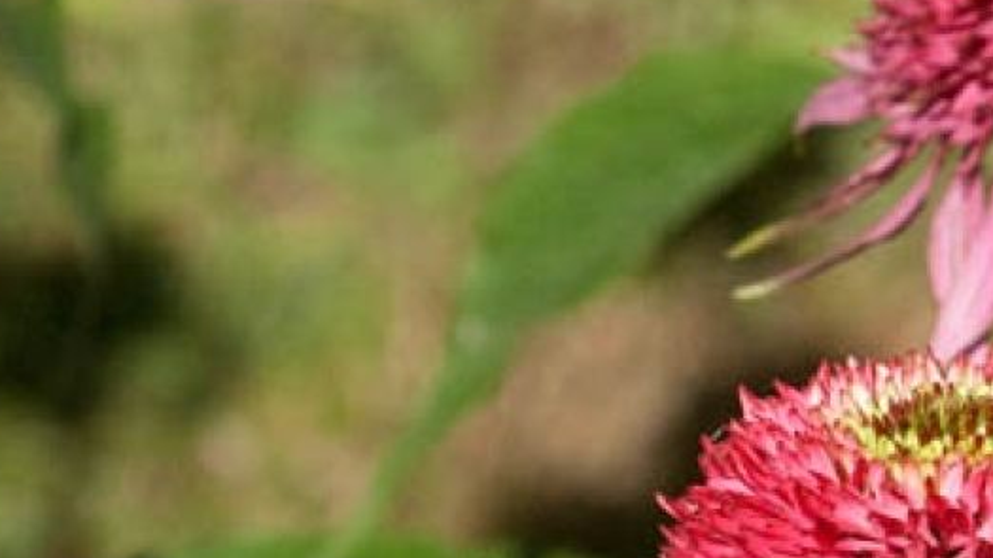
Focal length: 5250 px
What's the depth to the serrated leaf at (600, 210)? I need it in inches. -> The camera is separated from the serrated leaf at (600, 210) by 22.0 in.
Let me know the depth of pixel (973, 167). I need it in inches. -> The estimated depth of pixel (973, 167) from the camera is 17.9 in.
What's the distance from my viewpoint to pixel (954, 31)? I need it in inches. -> In this image, the depth of pixel (954, 31) is roughly 17.8 in.
Between the serrated leaf at (600, 210) and pixel (973, 167), how far is it? I need it in inches. -> A string stretched from pixel (973, 167) to the serrated leaf at (600, 210) would measure 4.4 in.
Depth to pixel (536, 227), please. I need it in inches. -> The z-distance from the camera to pixel (536, 227) is 21.9 in.
I'd like the distance from the camera to pixel (990, 193). I need it in inches. -> Measured from the camera, pixel (990, 193) is 18.1 in away.
